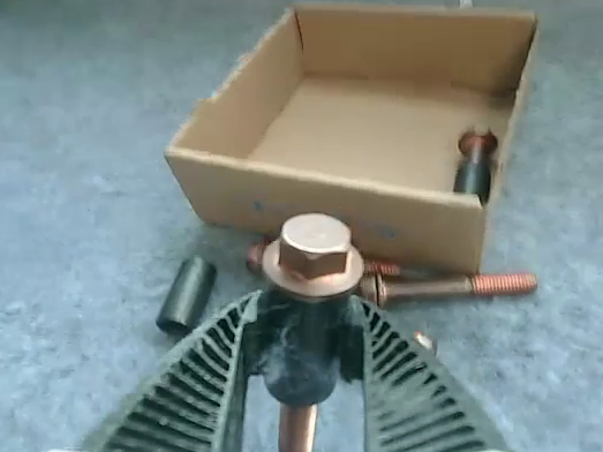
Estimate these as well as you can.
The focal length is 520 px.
Going straight from the copper bolt @ column 315, row 254 to the spot at pixel column 21, row 379 covers 8.1 in.
Between the spot at pixel column 125, row 80 and the copper bolt @ column 315, row 254, the one closer to the camera is the copper bolt @ column 315, row 254.
The estimated depth of the black sleeve @ column 301, row 366 from the camera is 4.5 in.
The range from the camera to the spot at pixel column 57, row 262 is 11.8 in.
Between the spot at pixel column 547, row 73 and the spot at pixel column 119, row 8, the one that lies farther from the camera is the spot at pixel column 119, row 8.
From the lens, the spot at pixel column 21, row 379 is about 9.9 in away.
Between the spot at pixel column 167, row 253 and the black sleeve @ column 301, row 366, the distance is 7.3 in.
For the spot at pixel column 167, row 253 versus the spot at pixel column 543, row 377, closer to the camera is the spot at pixel column 543, row 377.
